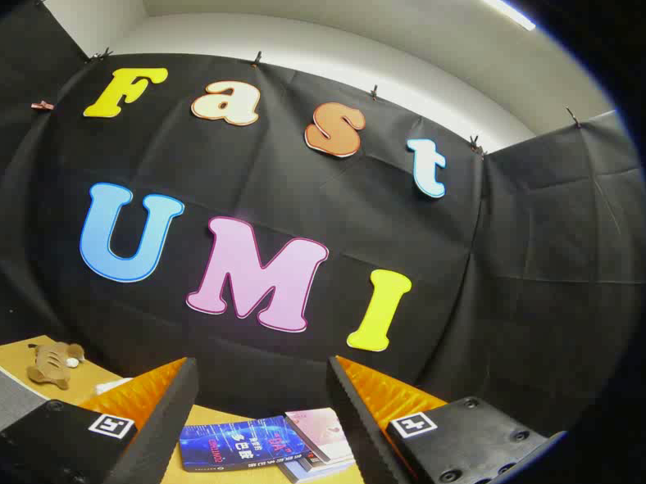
(1) Which is closer to the camera if you compare pixel 302,445 and pixel 123,173?
Solution: pixel 302,445
(2) So how far away from us is the blue book near 240,444 in this picture? (Unit: centimetres)
Solution: 38.9 cm
(3) Work out how far the brown plush toy near 55,362 is from the camera's viewpoint. (Unit: centimetres)
Solution: 35.6 cm
(4) From where the camera is, is pixel 283,52 the more distant one compared to pixel 214,206?
Solution: yes
(5) What depth would a depth sensor at the camera report for pixel 403,74? (Unit: centimetres)
Solution: 104.8 cm
(6) How far is the brown plush toy near 55,362 located from the blue book near 240,444? (Unit: centimetres)
Solution: 53.9 cm
(7) What's the depth of pixel 314,205 in this frame? (Unit: centimetres)
Solution: 82.2 cm
